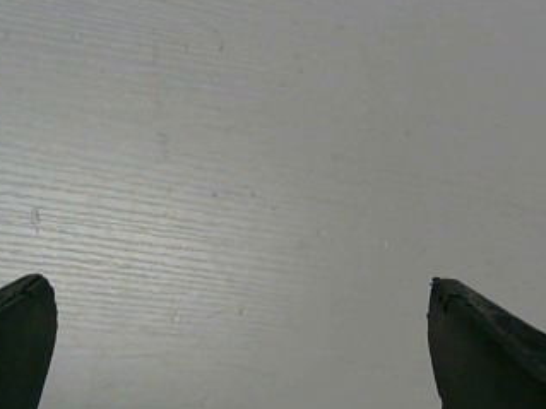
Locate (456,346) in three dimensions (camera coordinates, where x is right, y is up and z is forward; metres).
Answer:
(0.035, -0.027, 0.128)

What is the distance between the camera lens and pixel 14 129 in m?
0.281

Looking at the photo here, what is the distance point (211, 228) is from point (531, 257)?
18.6 cm

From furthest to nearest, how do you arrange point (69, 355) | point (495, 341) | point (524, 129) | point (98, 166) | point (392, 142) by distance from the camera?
point (524, 129), point (392, 142), point (98, 166), point (69, 355), point (495, 341)

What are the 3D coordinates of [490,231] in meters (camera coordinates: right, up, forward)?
(0.118, -0.015, 0.367)

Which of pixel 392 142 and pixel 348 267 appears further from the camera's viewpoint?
pixel 392 142

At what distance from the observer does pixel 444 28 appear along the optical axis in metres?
0.385

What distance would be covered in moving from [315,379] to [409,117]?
5.82 inches

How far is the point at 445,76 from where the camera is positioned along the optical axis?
37.8 centimetres

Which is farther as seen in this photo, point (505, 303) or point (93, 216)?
point (505, 303)

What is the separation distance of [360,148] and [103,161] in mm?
130

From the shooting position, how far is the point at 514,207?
1.239 feet

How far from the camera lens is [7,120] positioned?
0.280 meters

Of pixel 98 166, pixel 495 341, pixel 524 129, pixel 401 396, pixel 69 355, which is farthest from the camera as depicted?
pixel 524 129

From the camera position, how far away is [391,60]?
0.365m

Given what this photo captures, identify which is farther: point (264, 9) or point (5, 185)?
point (264, 9)

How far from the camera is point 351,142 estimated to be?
34.4 centimetres

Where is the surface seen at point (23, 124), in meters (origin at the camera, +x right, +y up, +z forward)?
(-0.106, 0.034, 0.283)

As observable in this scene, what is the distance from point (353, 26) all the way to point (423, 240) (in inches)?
4.69

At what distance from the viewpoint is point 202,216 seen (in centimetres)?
30.5

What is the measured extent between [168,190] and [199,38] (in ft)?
0.254

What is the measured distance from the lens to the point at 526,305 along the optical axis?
367mm

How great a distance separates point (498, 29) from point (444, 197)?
117 millimetres
